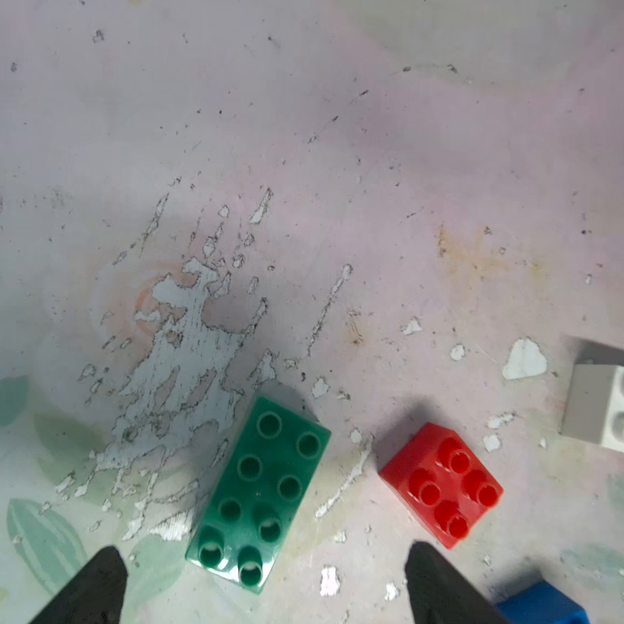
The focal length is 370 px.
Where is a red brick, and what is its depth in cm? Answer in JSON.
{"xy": [440, 483], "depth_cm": 14.1}
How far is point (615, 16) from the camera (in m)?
0.170
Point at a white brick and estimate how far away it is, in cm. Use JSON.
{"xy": [623, 413], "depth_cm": 14.6}
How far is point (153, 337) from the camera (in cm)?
15.3
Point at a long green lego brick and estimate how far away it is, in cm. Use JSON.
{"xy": [258, 492], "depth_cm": 13.5}
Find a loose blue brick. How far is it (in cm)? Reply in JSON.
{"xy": [544, 615], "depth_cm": 14.8}
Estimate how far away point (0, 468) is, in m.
0.148
